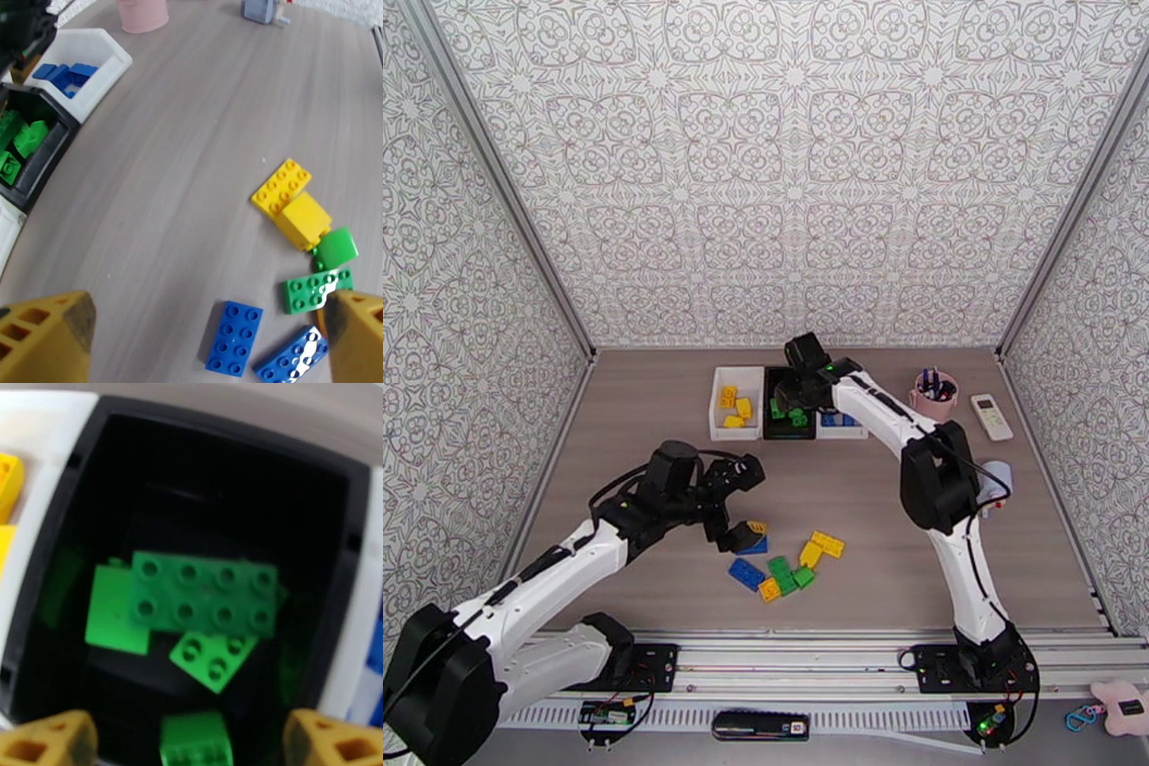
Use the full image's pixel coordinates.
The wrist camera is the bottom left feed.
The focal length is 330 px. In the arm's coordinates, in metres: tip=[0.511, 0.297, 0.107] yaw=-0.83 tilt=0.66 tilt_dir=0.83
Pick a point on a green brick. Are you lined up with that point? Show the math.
Green brick: pixel (195, 746)
Where the gripper would land if lowered vertically: (208, 690)
Offset right in the picture: about -0.005 m
Offset up in the picture: about -0.022 m
Picture right, in the arm's axes = (cos(yaw), sin(yaw)) = (cos(-0.83), sin(-0.83)) = (0.675, -0.738)
Picture up, in the arm's axes = (-sin(yaw), cos(yaw)) = (0.738, 0.675)
Move = offset right * picture right + offset up * picture up = -0.005 * (0.675, -0.738) + (-0.022) * (0.738, 0.675) = (-0.020, -0.011) m
Target = tip + move = (0.511, 0.297) + (-0.020, -0.011) = (0.491, 0.286) m
Length of the move = sqrt((-0.020)^2 + (-0.011)^2) = 0.023 m
Lined up (within 0.02 m)? 0.023 >= 0.02, so no
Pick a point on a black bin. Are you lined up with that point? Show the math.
Black bin: pixel (220, 424)
Where the gripper would land if lowered vertically: (208, 690)
Offset right in the picture: about 0.007 m
Offset up in the picture: about 0.107 m
Picture right, in the arm's axes = (cos(yaw), sin(yaw)) = (cos(-0.83), sin(-0.83)) = (0.675, -0.738)
Picture up, in the arm's axes = (-sin(yaw), cos(yaw)) = (0.738, 0.675)
Move = offset right * picture right + offset up * picture up = 0.007 * (0.675, -0.738) + 0.107 * (0.738, 0.675) = (0.084, 0.067) m
Target = tip + move = (0.511, 0.297) + (0.084, 0.067) = (0.595, 0.364) m
Length of the move = sqrt(0.084^2 + 0.067^2) = 0.107 m
Lined up (within 0.02 m)? 0.107 >= 0.02, so no
